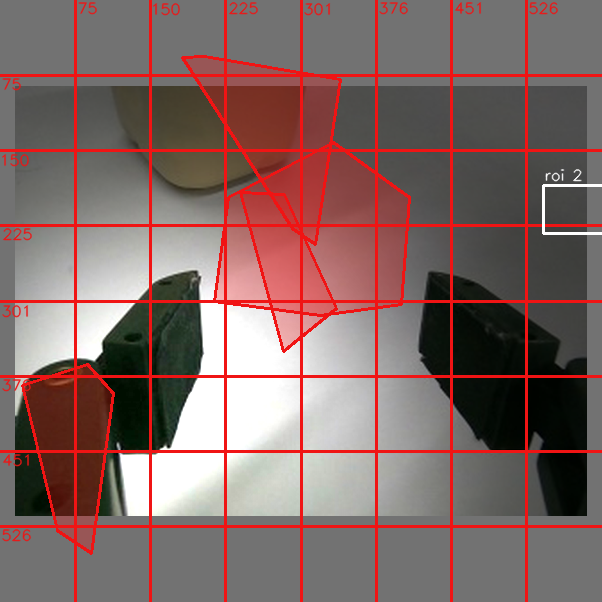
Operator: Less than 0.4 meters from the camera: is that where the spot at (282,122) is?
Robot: yep
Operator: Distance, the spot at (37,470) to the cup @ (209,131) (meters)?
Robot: Close to 0.16 meters.
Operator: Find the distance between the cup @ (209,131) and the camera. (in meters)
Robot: The cup @ (209,131) sits about 0.17 meters away.
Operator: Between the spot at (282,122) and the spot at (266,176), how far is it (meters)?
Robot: Straight line: 0.03 meters.
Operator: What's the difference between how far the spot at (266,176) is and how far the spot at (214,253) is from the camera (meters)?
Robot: Around 0.04 meters deeper.
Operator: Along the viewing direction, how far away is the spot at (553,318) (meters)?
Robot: Roughly 0.21 meters from the viewpoint.
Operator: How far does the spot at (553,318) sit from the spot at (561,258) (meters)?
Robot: Roughly 0.05 meters in a straight line.
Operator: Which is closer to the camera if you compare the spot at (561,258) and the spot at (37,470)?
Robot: Looks like the spot at (37,470).
